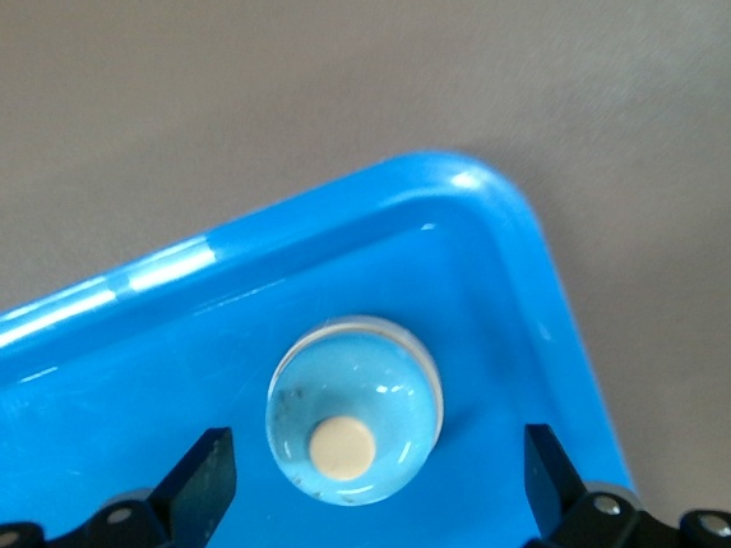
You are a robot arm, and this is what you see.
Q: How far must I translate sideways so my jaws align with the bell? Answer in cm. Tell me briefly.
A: 0.7 cm to the left, more or less.
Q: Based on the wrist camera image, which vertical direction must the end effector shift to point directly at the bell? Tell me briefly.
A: Up, in the camera frame.
